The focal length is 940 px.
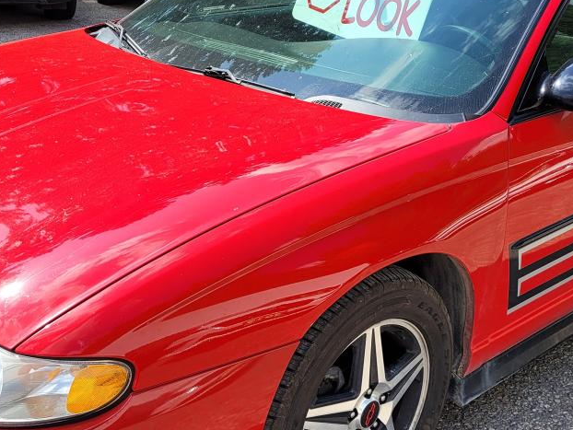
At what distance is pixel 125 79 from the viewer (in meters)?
2.89

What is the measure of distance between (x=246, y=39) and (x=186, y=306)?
4.67 ft

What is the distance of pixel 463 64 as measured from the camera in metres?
2.75

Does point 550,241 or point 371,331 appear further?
point 550,241

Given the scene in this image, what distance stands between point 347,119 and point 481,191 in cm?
41

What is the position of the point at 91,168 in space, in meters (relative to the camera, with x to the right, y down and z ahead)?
(-0.47, -0.11, 2.26)

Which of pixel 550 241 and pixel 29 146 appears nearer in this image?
pixel 29 146

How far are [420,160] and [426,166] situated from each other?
21 mm

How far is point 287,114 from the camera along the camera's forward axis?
2.57 m

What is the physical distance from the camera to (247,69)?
9.54 ft

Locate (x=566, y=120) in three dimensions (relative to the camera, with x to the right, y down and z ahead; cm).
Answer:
(82, -28, 280)

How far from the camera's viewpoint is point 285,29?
3.08m

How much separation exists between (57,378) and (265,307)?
0.48 metres

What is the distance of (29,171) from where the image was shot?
2.26 m

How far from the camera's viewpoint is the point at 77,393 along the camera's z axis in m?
1.78

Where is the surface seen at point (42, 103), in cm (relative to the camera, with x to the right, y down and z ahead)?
(-70, -32, 270)

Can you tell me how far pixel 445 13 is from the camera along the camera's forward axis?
287cm

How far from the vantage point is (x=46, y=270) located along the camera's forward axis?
74.5 inches

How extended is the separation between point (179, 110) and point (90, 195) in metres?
0.55

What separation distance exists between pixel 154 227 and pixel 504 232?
111 centimetres

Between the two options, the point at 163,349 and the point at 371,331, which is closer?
the point at 163,349

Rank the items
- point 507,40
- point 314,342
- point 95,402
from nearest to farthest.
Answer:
1. point 95,402
2. point 314,342
3. point 507,40

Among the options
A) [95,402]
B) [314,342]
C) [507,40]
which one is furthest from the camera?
[507,40]
